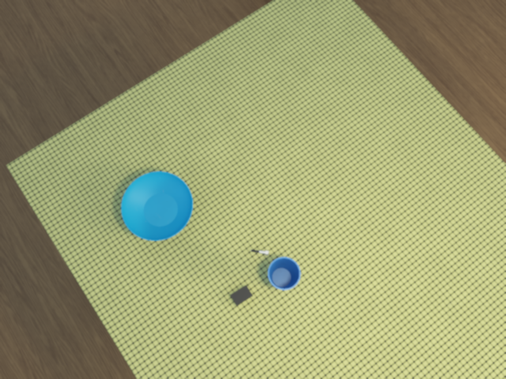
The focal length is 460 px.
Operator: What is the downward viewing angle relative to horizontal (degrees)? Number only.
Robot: 74
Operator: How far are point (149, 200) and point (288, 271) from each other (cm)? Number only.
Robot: 40.4
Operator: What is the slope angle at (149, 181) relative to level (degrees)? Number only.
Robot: 47
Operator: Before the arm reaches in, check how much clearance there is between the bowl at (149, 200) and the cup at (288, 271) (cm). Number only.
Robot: 23.2
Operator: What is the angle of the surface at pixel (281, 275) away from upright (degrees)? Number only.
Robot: 90
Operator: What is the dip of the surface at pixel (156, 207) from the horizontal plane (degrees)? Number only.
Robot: 0
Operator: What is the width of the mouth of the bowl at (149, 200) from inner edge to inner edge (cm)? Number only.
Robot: 17.5
